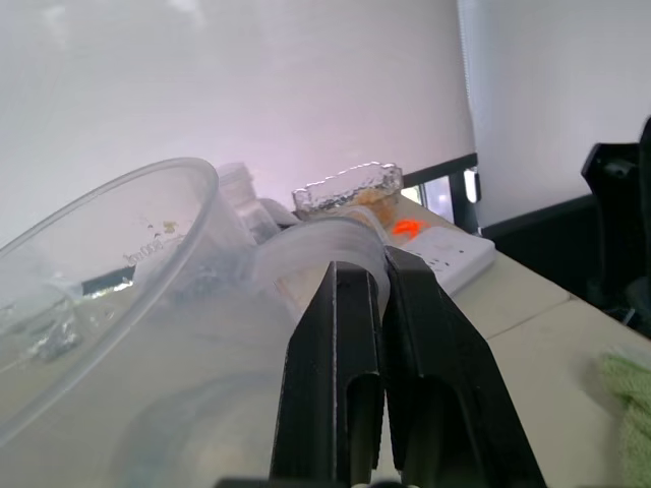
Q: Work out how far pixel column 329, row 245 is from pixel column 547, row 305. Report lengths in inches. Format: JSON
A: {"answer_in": 13.2}
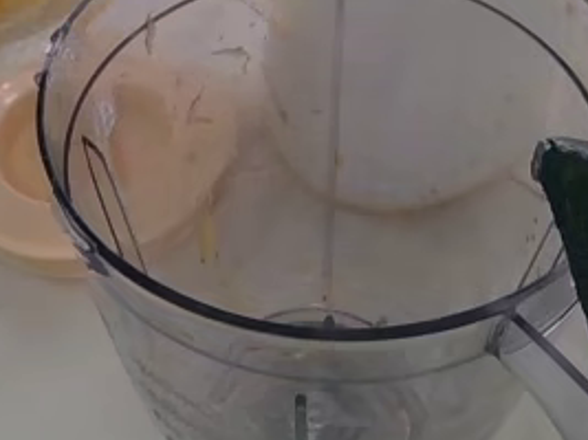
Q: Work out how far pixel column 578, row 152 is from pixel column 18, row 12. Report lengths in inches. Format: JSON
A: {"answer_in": 14.9}
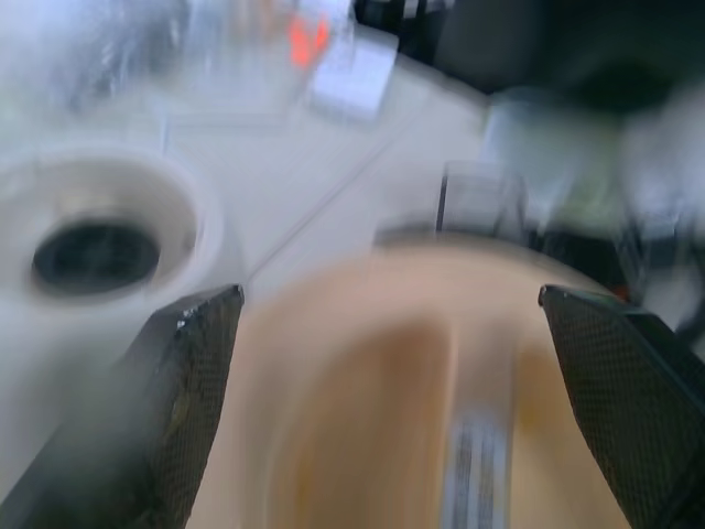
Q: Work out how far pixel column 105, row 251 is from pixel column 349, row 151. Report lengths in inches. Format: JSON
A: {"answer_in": 13.1}
